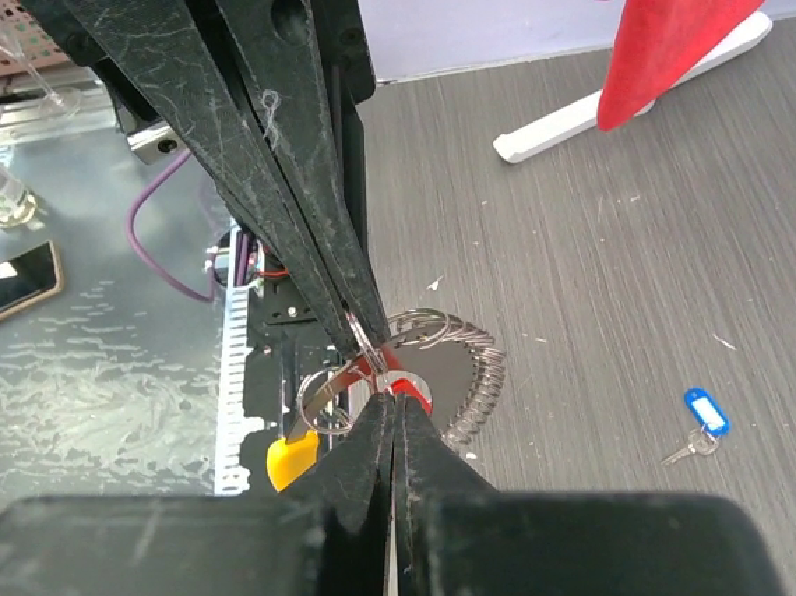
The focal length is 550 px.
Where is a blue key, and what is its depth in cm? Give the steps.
Location: (710, 415)
Edges: (691, 388), (722, 434)
Size in pixels = sqrt((722 - 691)**2 + (434 - 388)**2) = 55 px
Physical size ~ 4.8 cm
Distance from the camera = focal length * physical size / size in pixels = 550 * 4.8 / 55 = 48.0 cm
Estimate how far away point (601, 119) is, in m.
0.490
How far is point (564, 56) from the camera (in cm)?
71.5
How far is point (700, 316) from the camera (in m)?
0.543
